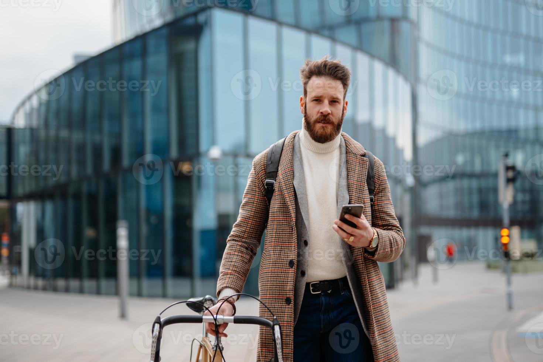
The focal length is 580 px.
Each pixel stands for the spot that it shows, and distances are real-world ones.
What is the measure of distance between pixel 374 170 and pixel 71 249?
18919 millimetres

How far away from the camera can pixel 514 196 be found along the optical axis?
44938mm

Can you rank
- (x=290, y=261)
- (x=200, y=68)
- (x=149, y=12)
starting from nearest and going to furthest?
(x=290, y=261)
(x=200, y=68)
(x=149, y=12)

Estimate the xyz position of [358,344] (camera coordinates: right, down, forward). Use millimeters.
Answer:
(392, 739, 2602)

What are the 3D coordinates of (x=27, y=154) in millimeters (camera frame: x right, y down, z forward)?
(-9882, -1083, 23266)

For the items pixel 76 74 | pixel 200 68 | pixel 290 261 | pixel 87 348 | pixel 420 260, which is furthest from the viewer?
pixel 420 260

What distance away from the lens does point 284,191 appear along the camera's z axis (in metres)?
2.66

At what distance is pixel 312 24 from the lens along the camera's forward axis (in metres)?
27.6

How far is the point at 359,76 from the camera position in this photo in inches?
742

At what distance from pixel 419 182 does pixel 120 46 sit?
2967cm

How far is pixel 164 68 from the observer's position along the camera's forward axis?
54.8 feet

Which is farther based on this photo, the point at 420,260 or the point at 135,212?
the point at 420,260

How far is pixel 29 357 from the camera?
7.82m

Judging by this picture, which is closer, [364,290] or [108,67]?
[364,290]

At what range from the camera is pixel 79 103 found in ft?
65.4

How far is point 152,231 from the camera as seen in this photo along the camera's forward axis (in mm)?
16453

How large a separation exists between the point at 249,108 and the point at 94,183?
629 centimetres

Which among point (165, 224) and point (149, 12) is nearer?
point (165, 224)

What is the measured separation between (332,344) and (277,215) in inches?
24.8

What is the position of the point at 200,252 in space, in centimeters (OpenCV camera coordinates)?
(-190, 193, 1547)

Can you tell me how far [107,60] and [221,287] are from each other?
17331 millimetres

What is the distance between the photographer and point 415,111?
1373 inches

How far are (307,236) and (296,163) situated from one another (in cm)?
38
